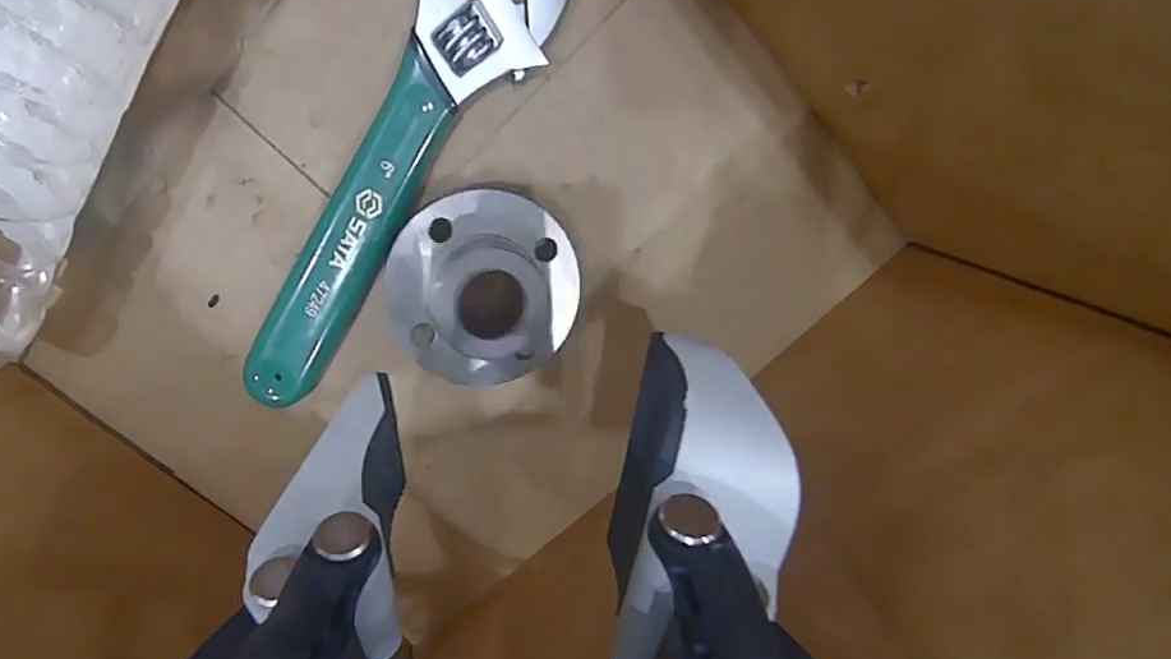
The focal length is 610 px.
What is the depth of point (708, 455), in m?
0.097
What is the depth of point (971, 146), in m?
0.112
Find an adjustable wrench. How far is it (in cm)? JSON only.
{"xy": [390, 211], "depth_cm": 16.0}
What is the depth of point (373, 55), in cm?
15.4
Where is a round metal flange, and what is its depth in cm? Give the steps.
Location: (482, 286)
Opposite edges: (389, 320), (577, 253)
Apparent size = sqrt((577 - 389)^2 + (320 - 253)^2) = 200 px
Physical size: about 5.6 cm
Depth = focal length * physical size / apparent size = 610 * 5.6 / 200 = 17.1 cm
